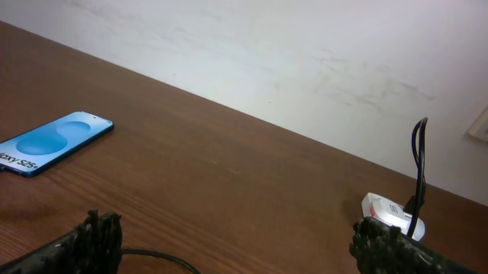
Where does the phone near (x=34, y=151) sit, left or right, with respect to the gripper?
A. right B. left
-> B. left
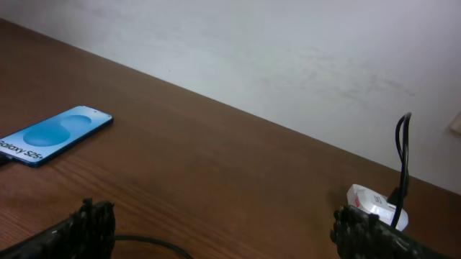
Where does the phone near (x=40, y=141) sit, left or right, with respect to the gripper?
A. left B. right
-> A. left
